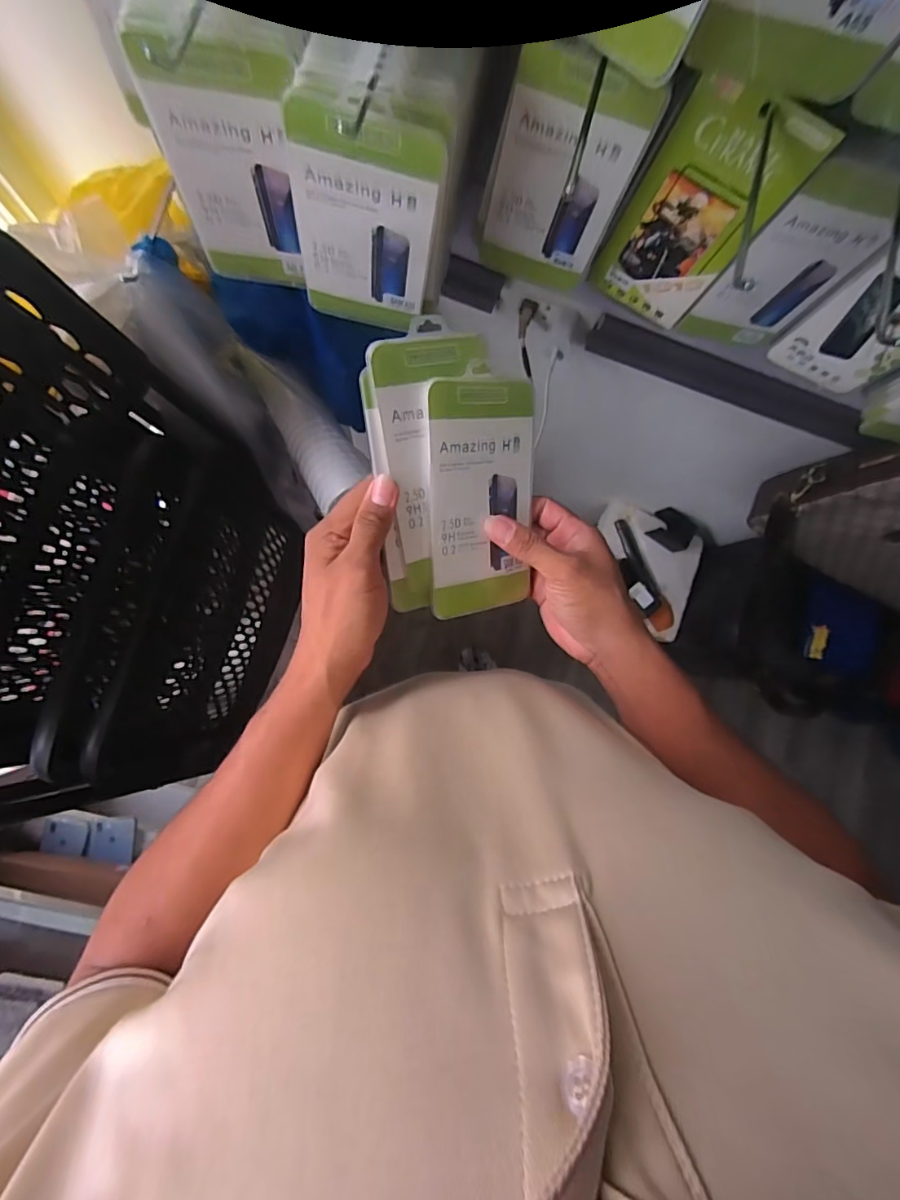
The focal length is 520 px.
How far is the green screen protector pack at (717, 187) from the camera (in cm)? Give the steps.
Opposite edges: (776, 97), (646, 319)
Actual span: about 18.4 cm
Apparent span = sqrt((776 - 646)^2 + (319 - 97)^2) = 257 px
Depth = focal length * actual span / apparent span = 520 * 18.4 / 257 = 37.2 cm
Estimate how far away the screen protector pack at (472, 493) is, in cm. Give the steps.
Opposite edges: (481, 376), (481, 611)
Actual span: about 17.2 cm
Apparent span = 611 - 376 = 235 px
Depth = focal length * actual span / apparent span = 520 * 17.2 / 235 = 38.1 cm
